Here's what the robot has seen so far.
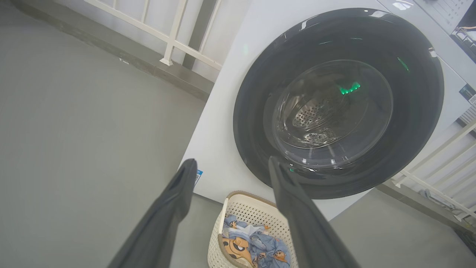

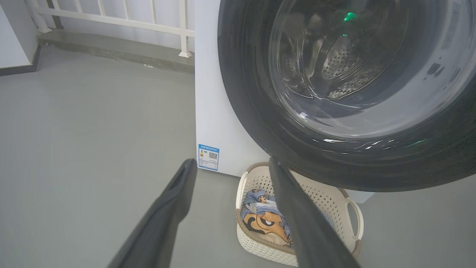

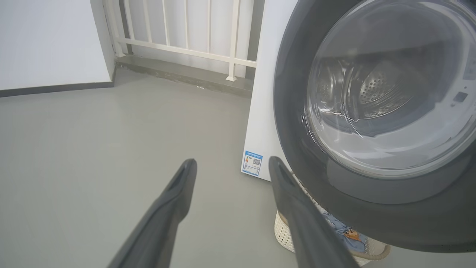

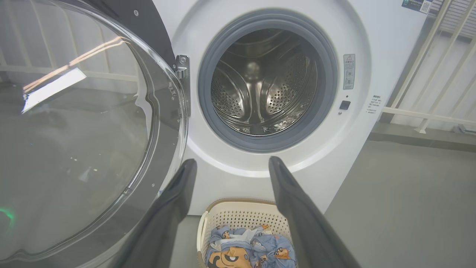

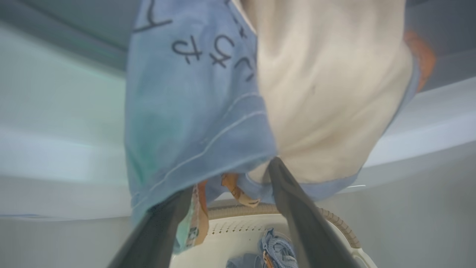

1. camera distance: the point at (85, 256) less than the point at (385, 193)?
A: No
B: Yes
B
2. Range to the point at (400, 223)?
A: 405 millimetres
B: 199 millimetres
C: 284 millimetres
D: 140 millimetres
A
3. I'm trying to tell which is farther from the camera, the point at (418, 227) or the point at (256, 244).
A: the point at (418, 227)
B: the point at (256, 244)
A
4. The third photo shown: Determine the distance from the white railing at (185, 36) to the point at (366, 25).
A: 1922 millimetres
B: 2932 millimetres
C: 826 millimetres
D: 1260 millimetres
D
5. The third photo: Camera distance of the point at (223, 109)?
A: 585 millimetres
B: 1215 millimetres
B
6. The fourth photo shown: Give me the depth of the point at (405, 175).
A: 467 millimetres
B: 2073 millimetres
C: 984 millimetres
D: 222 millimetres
C
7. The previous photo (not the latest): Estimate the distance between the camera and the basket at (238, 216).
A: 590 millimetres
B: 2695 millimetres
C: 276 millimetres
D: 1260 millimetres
A
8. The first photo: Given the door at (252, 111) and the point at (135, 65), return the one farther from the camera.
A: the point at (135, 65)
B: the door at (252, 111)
A
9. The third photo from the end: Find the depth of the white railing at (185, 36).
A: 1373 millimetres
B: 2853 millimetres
A
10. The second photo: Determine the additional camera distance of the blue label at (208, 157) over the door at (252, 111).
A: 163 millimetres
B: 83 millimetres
A
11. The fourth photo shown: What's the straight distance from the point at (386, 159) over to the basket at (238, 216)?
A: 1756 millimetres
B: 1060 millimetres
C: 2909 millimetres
B
